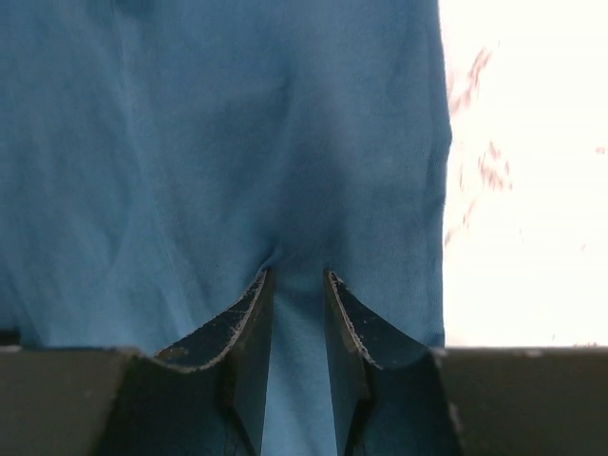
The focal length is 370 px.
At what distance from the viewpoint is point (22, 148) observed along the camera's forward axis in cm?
14.7

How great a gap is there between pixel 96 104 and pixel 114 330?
0.303 feet

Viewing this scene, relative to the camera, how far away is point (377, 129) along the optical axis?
0.137 metres

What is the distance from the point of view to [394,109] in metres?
0.136

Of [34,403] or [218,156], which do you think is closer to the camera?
[34,403]

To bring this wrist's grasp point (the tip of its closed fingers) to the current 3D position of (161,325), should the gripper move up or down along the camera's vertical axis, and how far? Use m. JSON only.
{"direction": "down", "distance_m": 0.019}

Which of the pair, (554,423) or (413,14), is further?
(413,14)

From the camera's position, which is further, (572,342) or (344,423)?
(572,342)

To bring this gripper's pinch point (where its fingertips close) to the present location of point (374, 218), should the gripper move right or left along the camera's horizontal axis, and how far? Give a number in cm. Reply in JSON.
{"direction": "right", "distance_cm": 3.0}

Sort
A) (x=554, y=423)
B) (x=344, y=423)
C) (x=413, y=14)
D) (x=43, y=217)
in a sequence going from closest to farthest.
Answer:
1. (x=554, y=423)
2. (x=344, y=423)
3. (x=413, y=14)
4. (x=43, y=217)

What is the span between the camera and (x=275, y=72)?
13.5 cm

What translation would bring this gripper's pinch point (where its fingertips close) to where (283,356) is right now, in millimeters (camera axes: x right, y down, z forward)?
(-6, 33, 6)

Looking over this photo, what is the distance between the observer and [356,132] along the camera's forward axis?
13.6 cm

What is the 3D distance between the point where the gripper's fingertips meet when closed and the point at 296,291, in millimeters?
4

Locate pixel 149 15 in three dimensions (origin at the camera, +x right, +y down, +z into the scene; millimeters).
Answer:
(-57, -79, 136)

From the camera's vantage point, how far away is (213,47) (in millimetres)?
136

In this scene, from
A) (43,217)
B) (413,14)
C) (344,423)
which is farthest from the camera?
(43,217)

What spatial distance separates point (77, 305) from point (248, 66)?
0.395 feet

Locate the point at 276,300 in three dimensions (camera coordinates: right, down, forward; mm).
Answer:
(-10, 29, 151)

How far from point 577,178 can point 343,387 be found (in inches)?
4.94

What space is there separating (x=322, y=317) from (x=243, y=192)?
0.197ft

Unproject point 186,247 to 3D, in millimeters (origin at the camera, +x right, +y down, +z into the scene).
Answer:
(-45, 7, 146)

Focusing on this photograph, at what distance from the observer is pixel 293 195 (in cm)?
14.1

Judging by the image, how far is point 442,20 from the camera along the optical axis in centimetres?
13.4

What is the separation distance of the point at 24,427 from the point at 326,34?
135 millimetres

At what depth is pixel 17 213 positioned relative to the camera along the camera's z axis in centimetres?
15.1

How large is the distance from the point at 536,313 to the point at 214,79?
0.157 m
